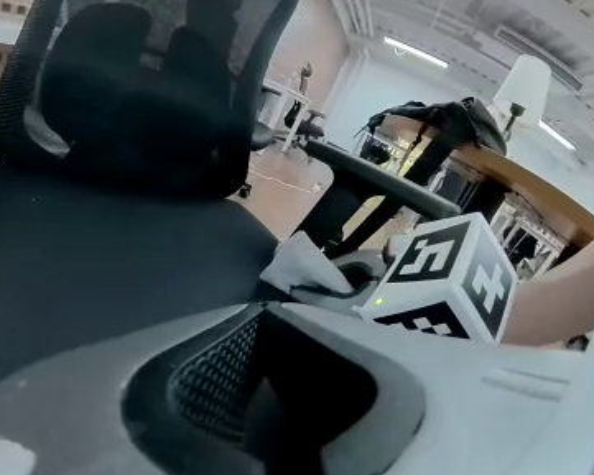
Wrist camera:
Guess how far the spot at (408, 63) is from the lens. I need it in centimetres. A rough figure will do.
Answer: 394 centimetres
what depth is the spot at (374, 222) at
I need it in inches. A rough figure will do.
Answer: 20 inches
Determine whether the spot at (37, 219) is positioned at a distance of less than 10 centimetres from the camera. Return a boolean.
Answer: false
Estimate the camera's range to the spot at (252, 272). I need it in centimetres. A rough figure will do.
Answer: 32 centimetres
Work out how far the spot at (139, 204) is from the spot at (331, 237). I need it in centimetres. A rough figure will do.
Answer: 31 centimetres
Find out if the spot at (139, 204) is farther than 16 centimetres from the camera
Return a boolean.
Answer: true
